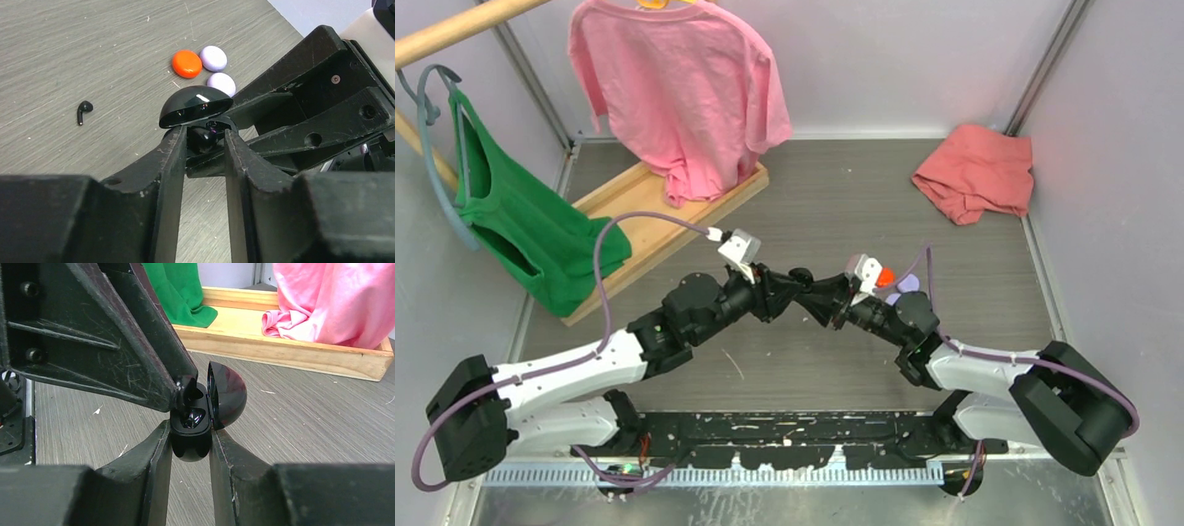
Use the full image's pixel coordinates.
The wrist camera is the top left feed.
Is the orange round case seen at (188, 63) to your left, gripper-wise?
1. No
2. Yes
2
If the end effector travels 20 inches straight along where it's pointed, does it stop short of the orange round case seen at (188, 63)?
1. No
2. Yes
1
